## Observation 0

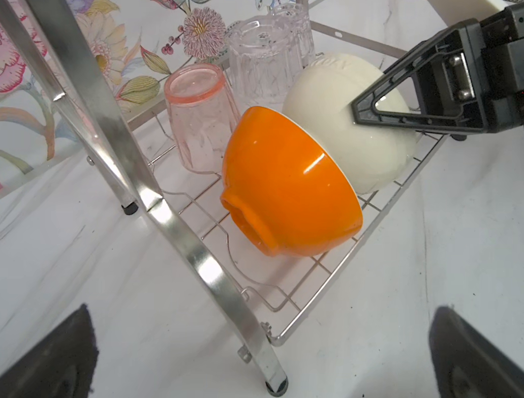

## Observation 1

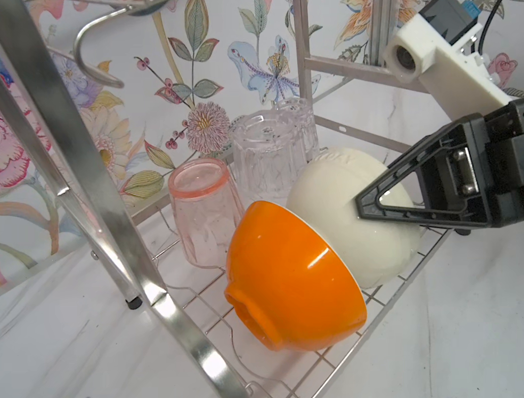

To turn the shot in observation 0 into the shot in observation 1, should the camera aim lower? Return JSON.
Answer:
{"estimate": "no"}
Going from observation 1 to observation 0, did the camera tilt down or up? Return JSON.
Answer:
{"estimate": "down"}
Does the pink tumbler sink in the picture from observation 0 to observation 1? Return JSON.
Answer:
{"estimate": "yes"}
